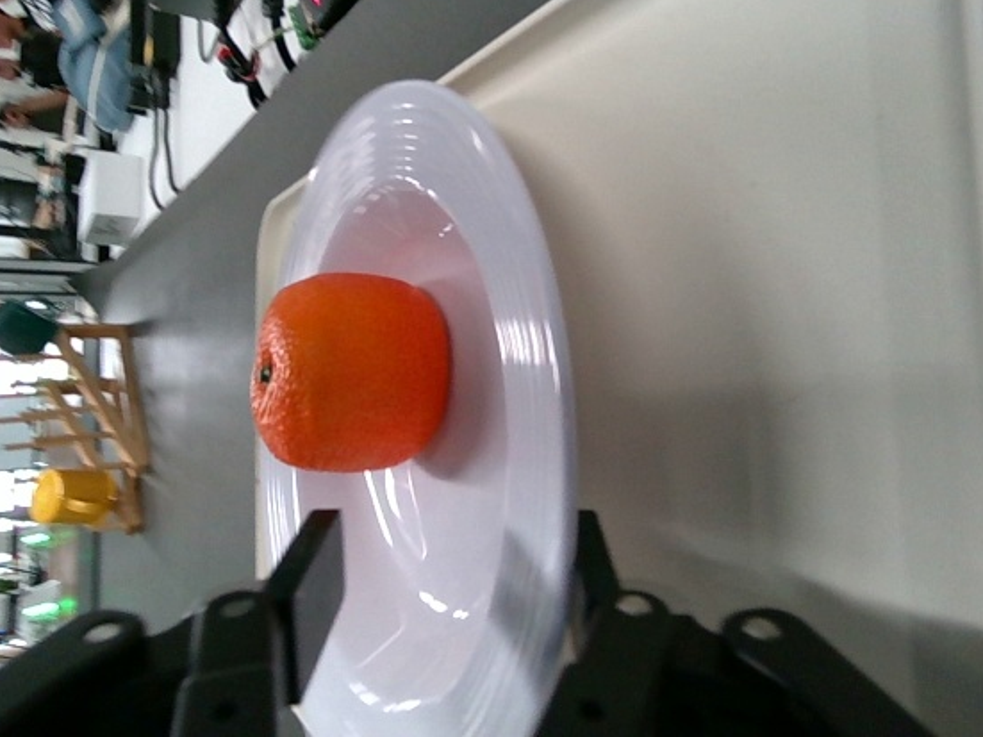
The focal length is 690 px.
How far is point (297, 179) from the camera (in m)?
0.41
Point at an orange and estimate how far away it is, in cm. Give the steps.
Location: (354, 372)
Endpoints: (352, 273), (352, 472)
Apparent span = 472 − 273 = 199 px
True span ≈ 6.5 cm
Distance from the camera = focal length × true span / apparent span = 690 × 6.5 / 199 = 22.5 cm
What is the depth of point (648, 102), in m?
0.17
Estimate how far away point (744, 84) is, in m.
0.15
